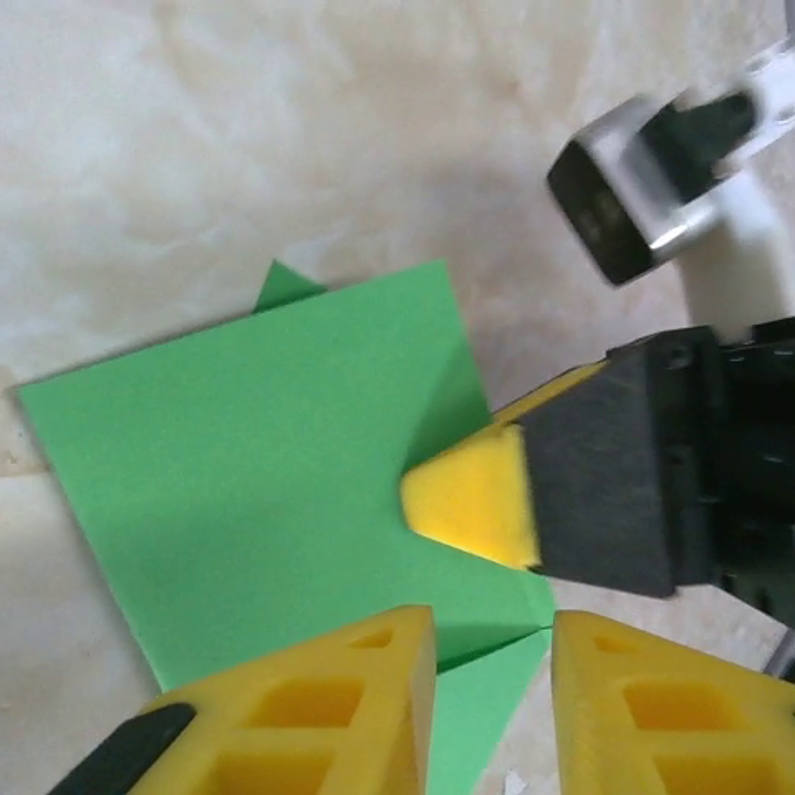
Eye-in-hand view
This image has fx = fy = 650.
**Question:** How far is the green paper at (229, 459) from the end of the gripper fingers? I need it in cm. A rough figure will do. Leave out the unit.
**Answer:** 9

